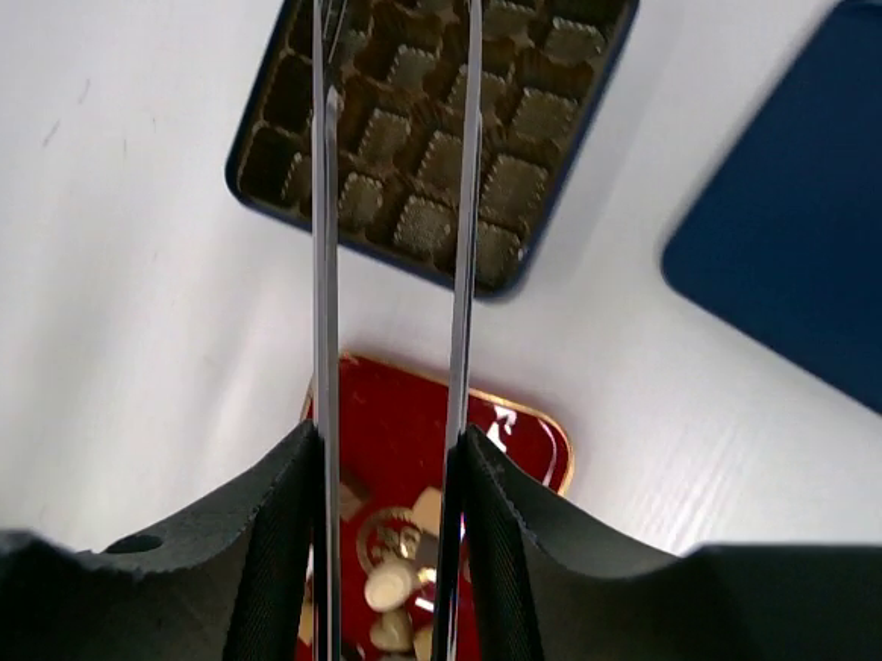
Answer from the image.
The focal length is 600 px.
(1) Am I to the right of the tray near (x=550, y=52), meaning I should slide left?
Solution: no
(2) The tray near (x=550, y=52): still ahead of the fingertips after they advance 50 cm in the direction they face?
Solution: no
